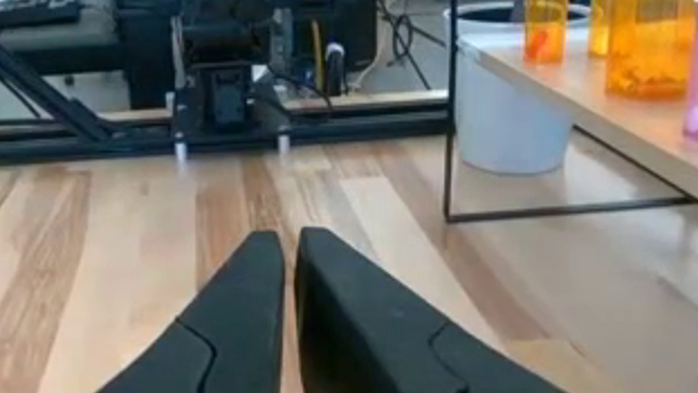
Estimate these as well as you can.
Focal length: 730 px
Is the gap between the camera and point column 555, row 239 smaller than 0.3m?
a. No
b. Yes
a.
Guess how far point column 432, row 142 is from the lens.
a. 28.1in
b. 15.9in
a.
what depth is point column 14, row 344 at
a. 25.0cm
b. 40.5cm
b.
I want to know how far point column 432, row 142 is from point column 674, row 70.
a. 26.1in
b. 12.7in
b.
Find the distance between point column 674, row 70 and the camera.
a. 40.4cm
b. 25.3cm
a.
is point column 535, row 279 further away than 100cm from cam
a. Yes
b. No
b.
